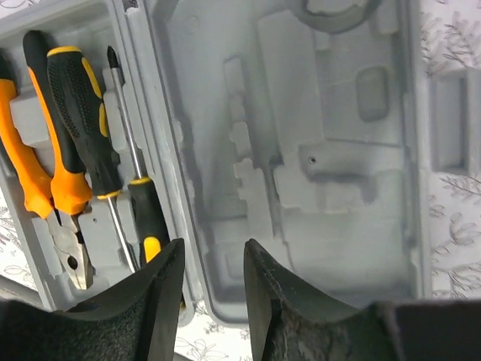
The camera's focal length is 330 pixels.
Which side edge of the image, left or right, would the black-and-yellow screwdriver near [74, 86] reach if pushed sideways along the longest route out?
Right
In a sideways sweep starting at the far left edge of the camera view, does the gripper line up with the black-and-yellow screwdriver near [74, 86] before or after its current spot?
Before
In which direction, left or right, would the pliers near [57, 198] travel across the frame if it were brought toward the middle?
Right
